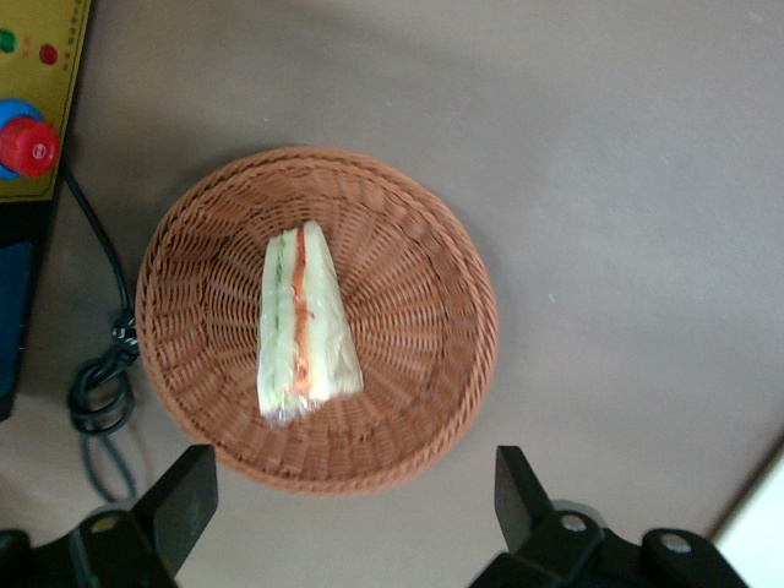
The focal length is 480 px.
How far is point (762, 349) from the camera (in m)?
0.412
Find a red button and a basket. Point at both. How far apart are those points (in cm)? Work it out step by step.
Red button: at (30, 145), depth: about 33.2 cm
Basket: at (418, 379), depth: about 42.4 cm
Difference in the image plane: about 33.0 cm
Depth difference = 42.4 - 33.2 = 9.2 cm
Total distance = sqrt(difference in the image plane^2 + depth difference^2) = sqrt(33.0^2 + 9.2^2) = 34.3 cm
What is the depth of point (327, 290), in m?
0.356
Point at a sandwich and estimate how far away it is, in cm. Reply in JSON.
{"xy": [305, 326], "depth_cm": 33.3}
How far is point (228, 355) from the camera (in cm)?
43.3
